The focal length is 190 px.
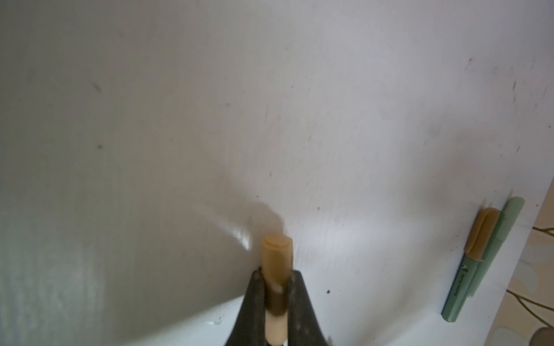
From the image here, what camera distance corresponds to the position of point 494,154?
0.655 feet

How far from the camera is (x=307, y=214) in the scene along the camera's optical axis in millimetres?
101

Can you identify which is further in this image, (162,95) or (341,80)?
(341,80)

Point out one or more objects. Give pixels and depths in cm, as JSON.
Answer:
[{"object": "tan pen cap", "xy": [277, 257], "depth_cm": 7.9}]

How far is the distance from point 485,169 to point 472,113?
80 mm

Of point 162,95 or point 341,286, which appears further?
point 341,286

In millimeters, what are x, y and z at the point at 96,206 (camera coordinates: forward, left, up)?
(61, 57, -10)

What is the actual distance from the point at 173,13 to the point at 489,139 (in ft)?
0.88

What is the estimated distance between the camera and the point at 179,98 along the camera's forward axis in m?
0.06

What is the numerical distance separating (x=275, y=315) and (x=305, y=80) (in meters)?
0.10

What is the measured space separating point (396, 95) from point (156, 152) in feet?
0.40

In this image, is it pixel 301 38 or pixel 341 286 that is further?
pixel 341 286

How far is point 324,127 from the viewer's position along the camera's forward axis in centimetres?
9.1

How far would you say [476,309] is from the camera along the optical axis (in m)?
0.32

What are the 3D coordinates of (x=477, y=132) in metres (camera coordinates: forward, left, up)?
(0.168, -0.175, 0.033)

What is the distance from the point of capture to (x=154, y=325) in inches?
3.15

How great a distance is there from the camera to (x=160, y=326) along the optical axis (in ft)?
0.27

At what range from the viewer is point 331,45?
0.08 meters
